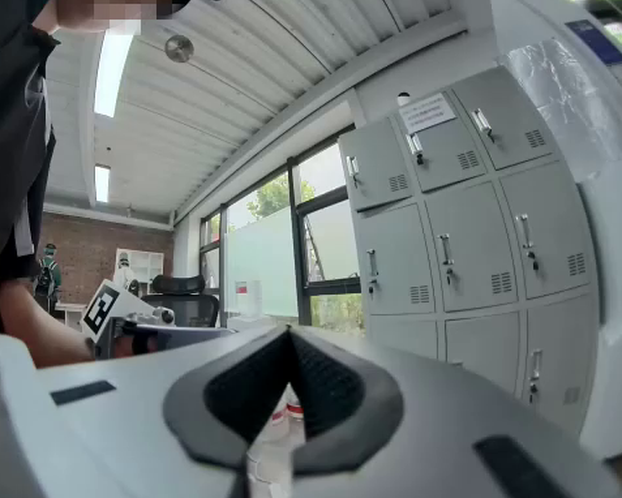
**In this photo, does pixel [193, 258] lie less than 7.3 m from the point the shot was taken from? (Y/N)**
Y

**I'd like to know the distance between pixel [305, 309] and the lockers at pixel [460, 226].**
about 1.62 m

**Estimate the distance that separates pixel [279, 232] and pixel [294, 89].**
about 1.60 m

